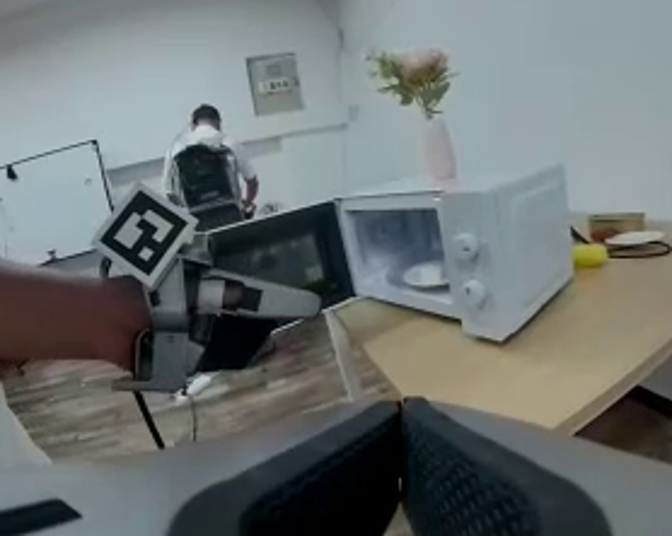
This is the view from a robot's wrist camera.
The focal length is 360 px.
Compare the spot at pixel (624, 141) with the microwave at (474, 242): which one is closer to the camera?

microwave at (474, 242)

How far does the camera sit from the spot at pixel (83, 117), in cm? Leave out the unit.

276

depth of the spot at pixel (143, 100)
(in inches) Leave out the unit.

113

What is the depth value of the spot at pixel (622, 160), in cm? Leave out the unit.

91

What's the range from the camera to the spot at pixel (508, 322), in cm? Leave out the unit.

52

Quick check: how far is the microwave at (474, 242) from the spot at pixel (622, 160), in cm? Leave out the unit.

88

